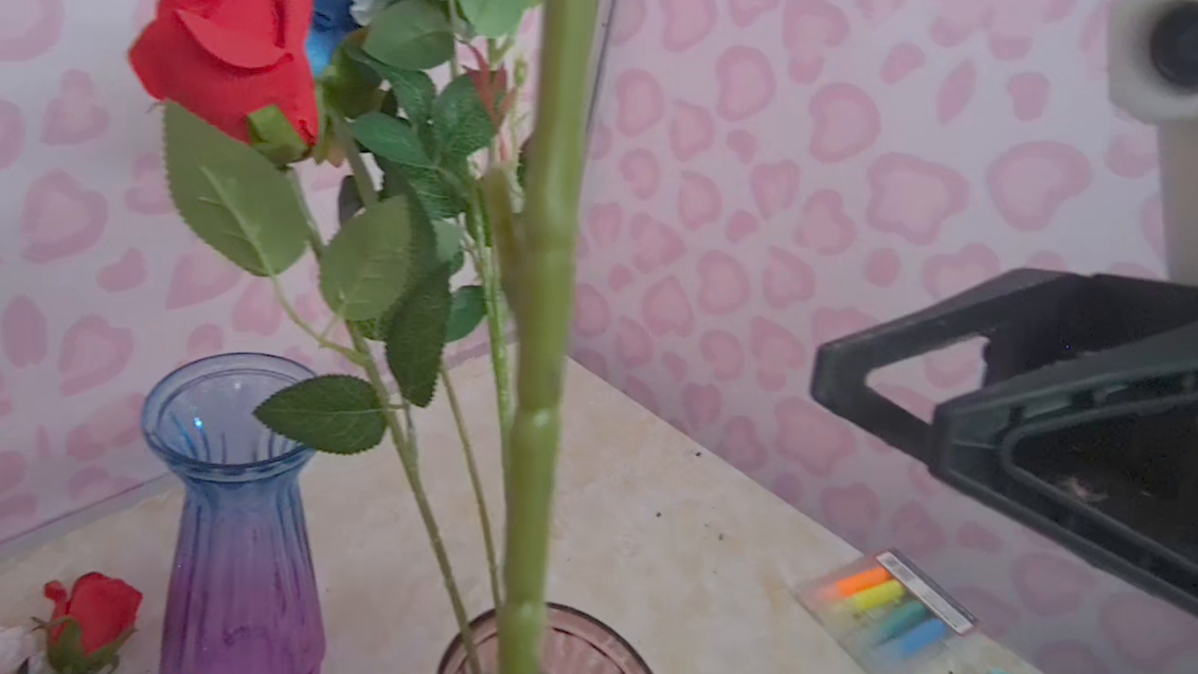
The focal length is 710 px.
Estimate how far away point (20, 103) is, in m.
0.469
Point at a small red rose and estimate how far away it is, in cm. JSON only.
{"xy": [219, 53], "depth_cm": 20.4}
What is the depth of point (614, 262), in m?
0.913
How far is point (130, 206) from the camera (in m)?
0.546
